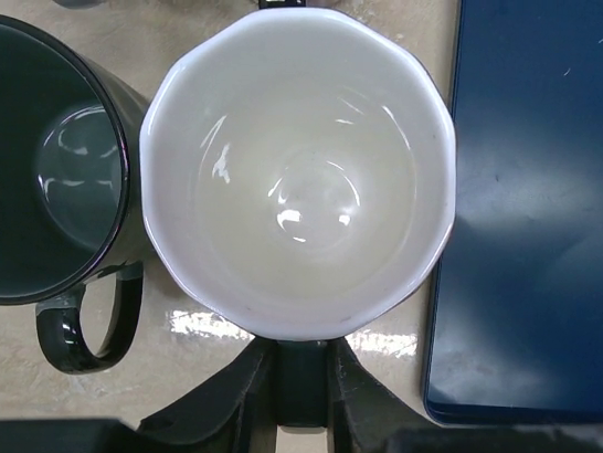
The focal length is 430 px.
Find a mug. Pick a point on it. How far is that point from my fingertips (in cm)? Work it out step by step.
Where the fingertips would meet: pixel (303, 339), depth ≈ 14.8 cm
Mug: pixel (56, 223), depth ≈ 21.4 cm
Forward = object depth − fingertip depth = 21.4 − 14.8 = 6.6 cm
Right of the fingertips ≈ -12.8 cm
Down from the fingertips ≈ -4.7 cm
Total distance = √(forward² + right² + down²) = √(6.6² + (-12.8)² + (-4.7)²) = 15.1 cm
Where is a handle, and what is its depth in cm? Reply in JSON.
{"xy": [59, 326], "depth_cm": 15.1}
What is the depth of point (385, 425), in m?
0.073
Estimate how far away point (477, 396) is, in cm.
23.5
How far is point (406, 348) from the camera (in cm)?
23.2
